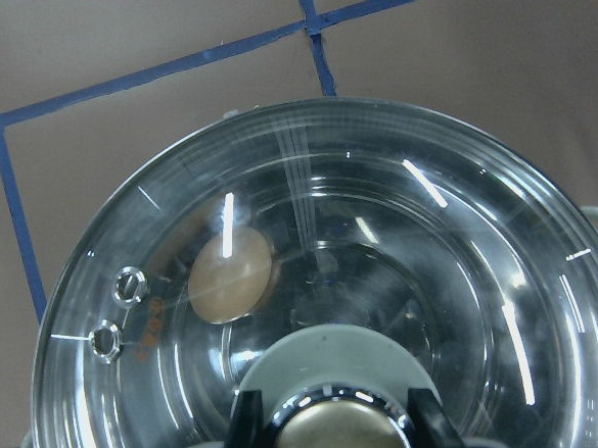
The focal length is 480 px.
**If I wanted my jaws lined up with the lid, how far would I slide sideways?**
34 millimeters to the right

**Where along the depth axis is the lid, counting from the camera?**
263 millimeters

